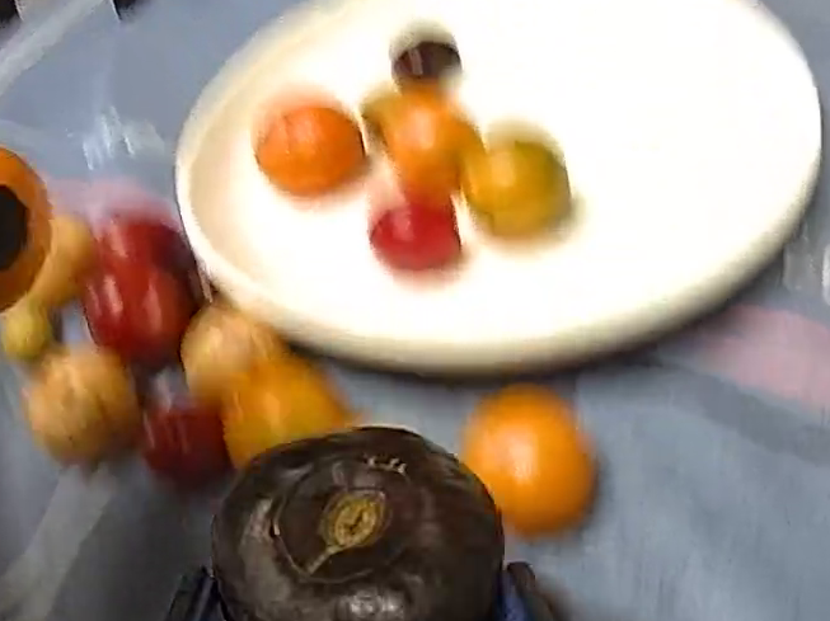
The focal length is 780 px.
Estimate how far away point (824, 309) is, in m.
0.223
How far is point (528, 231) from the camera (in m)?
0.255
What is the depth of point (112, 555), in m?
0.252
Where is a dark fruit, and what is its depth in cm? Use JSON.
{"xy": [357, 558], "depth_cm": 10.8}
